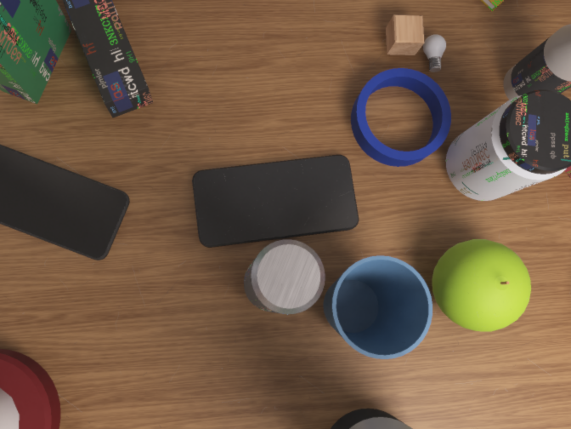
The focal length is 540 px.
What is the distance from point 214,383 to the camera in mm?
491

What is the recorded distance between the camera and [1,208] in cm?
48.5

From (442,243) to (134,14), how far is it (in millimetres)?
383

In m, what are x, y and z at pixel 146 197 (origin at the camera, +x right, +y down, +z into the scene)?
(-0.133, -0.016, 0.511)

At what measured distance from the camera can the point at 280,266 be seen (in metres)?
0.381

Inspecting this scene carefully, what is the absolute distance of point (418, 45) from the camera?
0.545 metres

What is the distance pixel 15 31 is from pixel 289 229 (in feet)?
0.953

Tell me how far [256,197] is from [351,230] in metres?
0.099

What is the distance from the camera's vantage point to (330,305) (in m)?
0.437

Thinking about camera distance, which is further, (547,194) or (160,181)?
(547,194)

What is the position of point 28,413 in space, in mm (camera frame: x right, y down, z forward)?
(-213, 165, 436)

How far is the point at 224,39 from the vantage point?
0.547 m

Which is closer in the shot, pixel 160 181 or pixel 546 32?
pixel 160 181

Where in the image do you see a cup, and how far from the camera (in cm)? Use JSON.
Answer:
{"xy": [380, 307], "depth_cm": 51.2}

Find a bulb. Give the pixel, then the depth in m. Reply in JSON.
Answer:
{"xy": [434, 51], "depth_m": 0.551}

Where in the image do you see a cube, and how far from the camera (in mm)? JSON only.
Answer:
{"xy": [404, 35], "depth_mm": 538}

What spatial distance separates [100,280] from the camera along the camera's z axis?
1.619ft

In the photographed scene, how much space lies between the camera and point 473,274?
0.463 m

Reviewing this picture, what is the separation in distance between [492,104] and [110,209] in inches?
15.72
